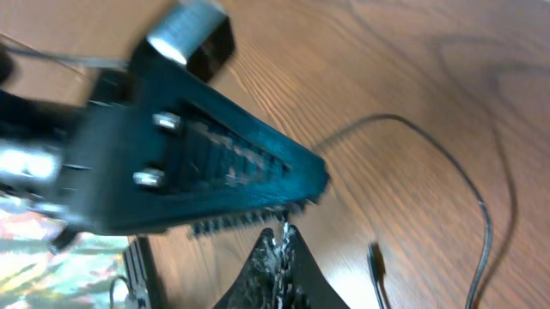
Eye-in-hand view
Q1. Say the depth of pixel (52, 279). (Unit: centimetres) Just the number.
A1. 108.3

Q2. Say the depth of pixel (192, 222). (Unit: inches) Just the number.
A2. 3.7

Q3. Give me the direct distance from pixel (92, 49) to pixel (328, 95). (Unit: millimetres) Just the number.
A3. 578

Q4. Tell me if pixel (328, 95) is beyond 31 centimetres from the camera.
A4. yes

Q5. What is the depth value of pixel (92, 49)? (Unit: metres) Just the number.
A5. 0.658

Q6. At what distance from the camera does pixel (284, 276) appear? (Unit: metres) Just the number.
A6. 0.065

